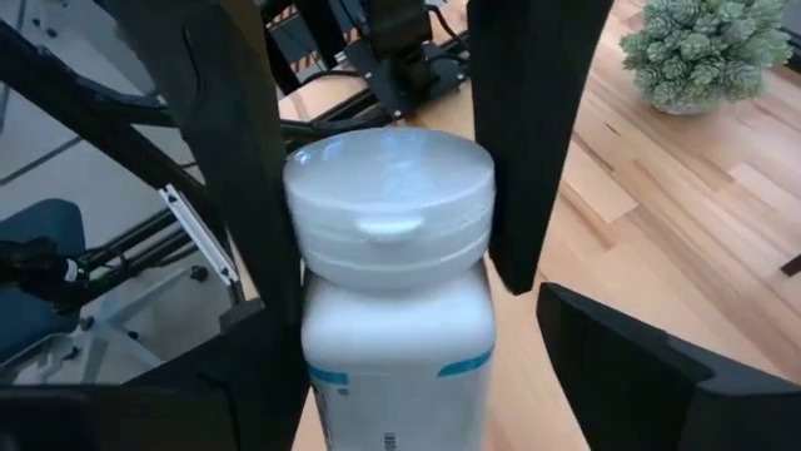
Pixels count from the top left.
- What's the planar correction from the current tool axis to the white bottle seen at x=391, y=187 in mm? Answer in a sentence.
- Pointing the fingers straight at the white bottle calls for a shift of 12 mm to the left and 38 mm up.
